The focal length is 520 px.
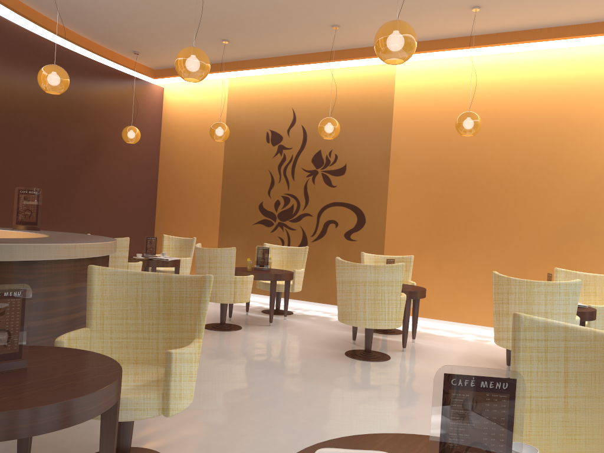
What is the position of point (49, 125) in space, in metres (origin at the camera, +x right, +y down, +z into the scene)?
(-3.75, -1.51, 7.79)

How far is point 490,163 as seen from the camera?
285 inches

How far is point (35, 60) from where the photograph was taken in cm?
745

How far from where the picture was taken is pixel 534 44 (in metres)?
6.82

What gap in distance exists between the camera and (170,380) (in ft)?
8.19

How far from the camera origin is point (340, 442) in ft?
5.09

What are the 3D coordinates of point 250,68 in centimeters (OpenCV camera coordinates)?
(-84, -261, 864)

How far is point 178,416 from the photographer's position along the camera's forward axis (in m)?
3.46

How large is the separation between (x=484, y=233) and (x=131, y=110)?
635 centimetres

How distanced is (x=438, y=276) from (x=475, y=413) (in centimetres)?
653

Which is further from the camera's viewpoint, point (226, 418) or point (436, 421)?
point (226, 418)

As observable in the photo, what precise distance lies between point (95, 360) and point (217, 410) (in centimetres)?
158

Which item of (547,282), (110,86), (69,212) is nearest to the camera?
(547,282)

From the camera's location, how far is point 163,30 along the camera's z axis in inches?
298

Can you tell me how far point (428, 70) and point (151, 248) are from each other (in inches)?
194

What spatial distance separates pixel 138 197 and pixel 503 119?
6350 millimetres

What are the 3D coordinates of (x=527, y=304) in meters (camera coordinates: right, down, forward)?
(1.92, 0.66, 4.46)

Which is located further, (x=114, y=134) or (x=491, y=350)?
(x=114, y=134)

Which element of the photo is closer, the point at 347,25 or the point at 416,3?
the point at 416,3

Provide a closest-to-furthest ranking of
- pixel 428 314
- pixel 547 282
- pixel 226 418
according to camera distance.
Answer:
pixel 226 418 < pixel 547 282 < pixel 428 314

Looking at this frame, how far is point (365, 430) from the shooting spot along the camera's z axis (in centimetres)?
343

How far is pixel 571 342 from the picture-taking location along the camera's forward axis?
2.06 m

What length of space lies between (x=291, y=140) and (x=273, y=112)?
61 cm
